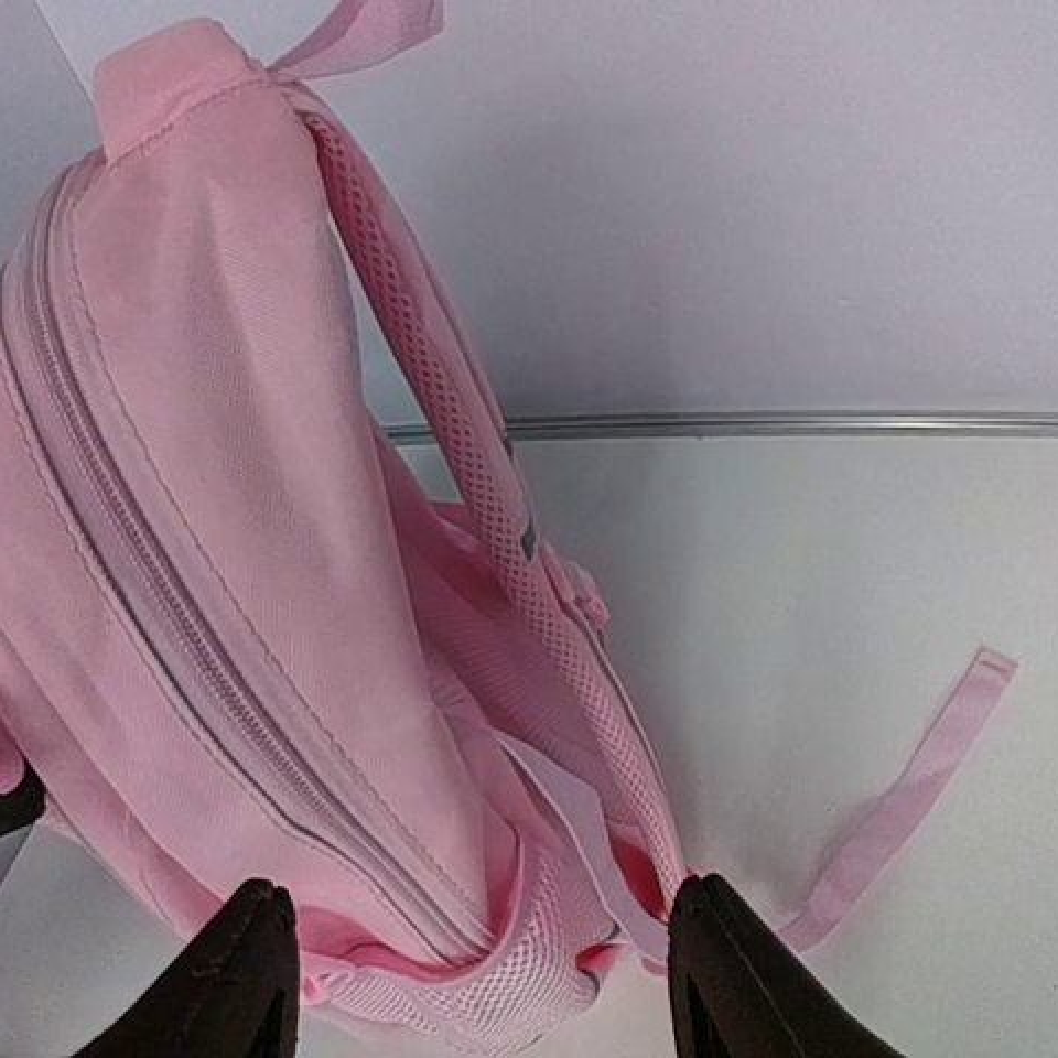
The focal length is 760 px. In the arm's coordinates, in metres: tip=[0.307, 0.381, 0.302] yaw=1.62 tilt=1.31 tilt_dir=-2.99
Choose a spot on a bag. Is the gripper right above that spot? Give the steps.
Bag: at (186, 594)
Spot straight below the gripper: below the picture
Error right in the picture ≈ -0.055 m
Error up in the picture ≈ 0.057 m
Picture right, in the arm's axes = (cos(yaw), sin(yaw)) = (cos(1.62), sin(1.62)) = (-0.049, 0.999)
Picture up, in the arm's axes = (-sin(yaw), cos(yaw)) = (-0.999, -0.049)
Move = error right · picture right + error up · picture up = -0.055 · (-0.049, 0.999) + 0.057 · (-0.999, -0.049) = (-0.054, -0.058) m
Goal = tip + move = (0.307, 0.381) + (-0.054, -0.058) = (0.253, 0.323) m
Distance to move = √((-0.054)² + (-0.058)²) = 0.079 m
Lined up (within 0.02 m)? 0.079 ≥ 0.02, so no
